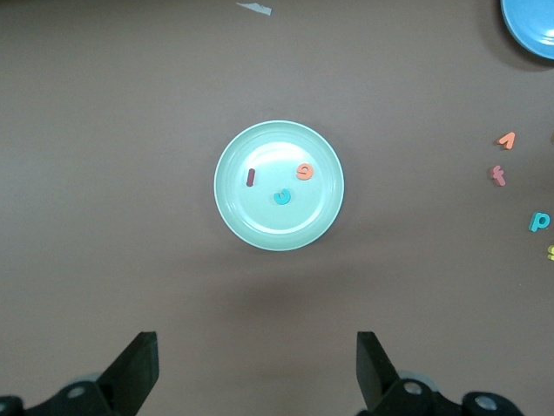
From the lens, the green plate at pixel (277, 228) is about 53.4 centimetres away.
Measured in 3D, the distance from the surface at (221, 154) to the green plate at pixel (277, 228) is 14.6 centimetres.
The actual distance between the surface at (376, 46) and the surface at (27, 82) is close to 54.1 centimetres.
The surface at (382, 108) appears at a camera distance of 52.0 centimetres.
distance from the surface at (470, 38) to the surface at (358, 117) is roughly 20.5 centimetres
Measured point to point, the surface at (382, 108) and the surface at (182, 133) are 31.4 centimetres apart.
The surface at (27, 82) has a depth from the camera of 52.4 centimetres.
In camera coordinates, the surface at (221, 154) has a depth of 53.2 centimetres.
